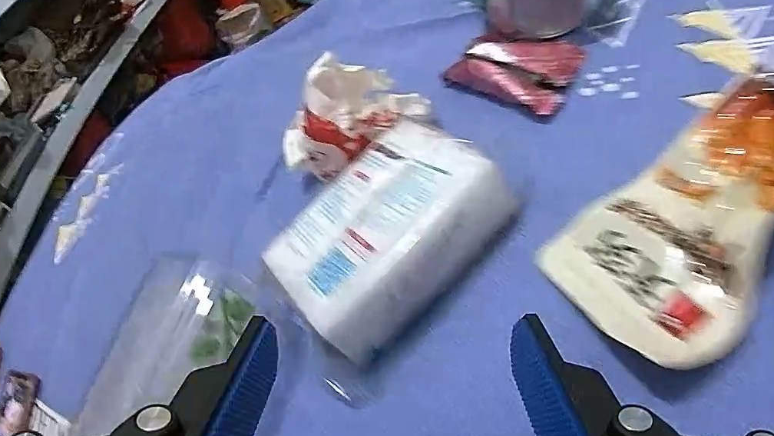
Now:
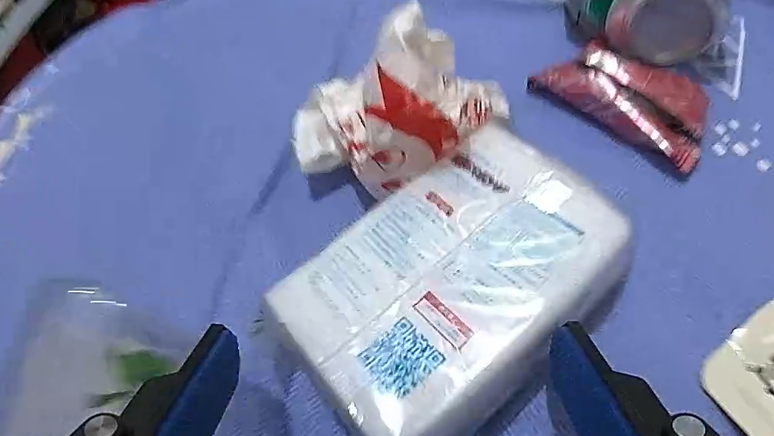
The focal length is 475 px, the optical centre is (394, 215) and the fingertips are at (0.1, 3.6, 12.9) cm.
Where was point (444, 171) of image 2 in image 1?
[367, 156]
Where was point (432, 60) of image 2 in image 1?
[346, 88]
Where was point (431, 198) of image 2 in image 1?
[357, 174]
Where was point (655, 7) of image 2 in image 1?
out of view
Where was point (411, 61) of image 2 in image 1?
[317, 95]
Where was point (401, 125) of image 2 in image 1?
[316, 137]
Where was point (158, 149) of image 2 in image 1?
[198, 179]
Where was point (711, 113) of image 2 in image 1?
[586, 65]
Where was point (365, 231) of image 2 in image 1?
[317, 201]
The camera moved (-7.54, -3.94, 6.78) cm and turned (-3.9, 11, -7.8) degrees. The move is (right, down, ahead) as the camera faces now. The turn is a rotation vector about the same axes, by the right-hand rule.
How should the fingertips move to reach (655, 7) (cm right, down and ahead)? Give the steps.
In image 1: out of view, so can't triangulate
Depth by eye: about 17.7 cm
Right of the camera: about 11.9 cm
Down from the camera: about -9.4 cm
From the fingertips = (right, down, depth) - fingertips = (11.9, -9.4, 17.7) - (0.1, 3.6, 12.9) = (11.8, -13.0, 4.8) cm
Between the fingers? no
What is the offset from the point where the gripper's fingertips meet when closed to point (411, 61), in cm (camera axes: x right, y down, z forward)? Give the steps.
In image 1: (317, 95)
Lens distortion: small
Without the rotation = (317, 95) rotated by (3.9, -11, 7.8) degrees = (238, 37)
Shift in x = 238 - 411 = -173 px
Pixels from centre = 238 - 394 = -156 px
Depth = (focal length * move right - pixels from centre * move ahead) / shift = (475 * (-7.54) - (-156) * 6.78) / (-173) = (-3581.5 - (-1057.68)) / (-173) = -2523.82 / (-173) = 14.6 cm
Right of the camera: about 0.6 cm
Down from the camera: about -4.9 cm
From the fingertips = (right, down, depth) - fingertips = (0.6, -4.9, 14.6) - (0.1, 3.6, 12.9) = (0.5, -8.5, 1.7) cm
Between the fingers? no
